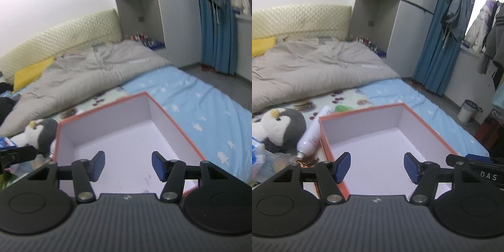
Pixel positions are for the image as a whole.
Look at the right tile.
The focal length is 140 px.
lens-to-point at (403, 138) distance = 0.551 meters
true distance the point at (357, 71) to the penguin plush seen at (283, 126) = 0.586 meters
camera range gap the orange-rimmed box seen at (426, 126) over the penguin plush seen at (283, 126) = 0.100 meters
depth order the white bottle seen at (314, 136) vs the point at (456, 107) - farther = the point at (456, 107)
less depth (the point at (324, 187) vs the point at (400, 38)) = the point at (324, 187)
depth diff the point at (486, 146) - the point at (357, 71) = 0.524 meters
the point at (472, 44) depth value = 1.121 meters
